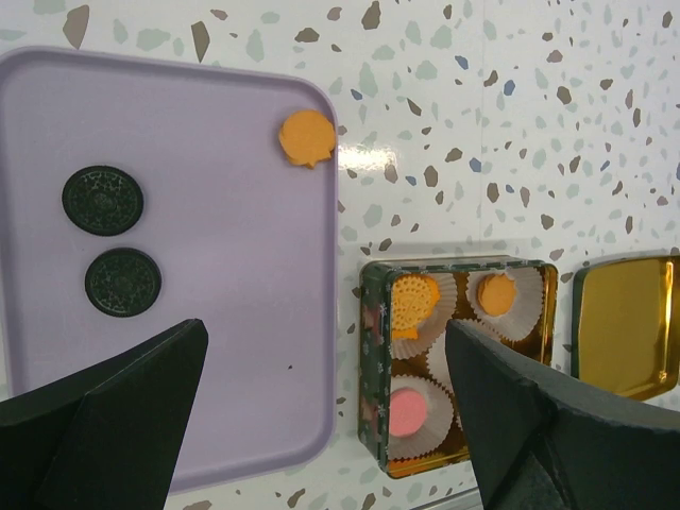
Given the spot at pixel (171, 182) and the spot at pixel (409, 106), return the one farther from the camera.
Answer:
spot at pixel (409, 106)
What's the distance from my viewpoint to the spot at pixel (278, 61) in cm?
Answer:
30.7
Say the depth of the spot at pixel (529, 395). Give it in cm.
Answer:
8.3
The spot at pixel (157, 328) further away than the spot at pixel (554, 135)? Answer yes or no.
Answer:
No.
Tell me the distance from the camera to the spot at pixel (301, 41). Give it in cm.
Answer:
31.2
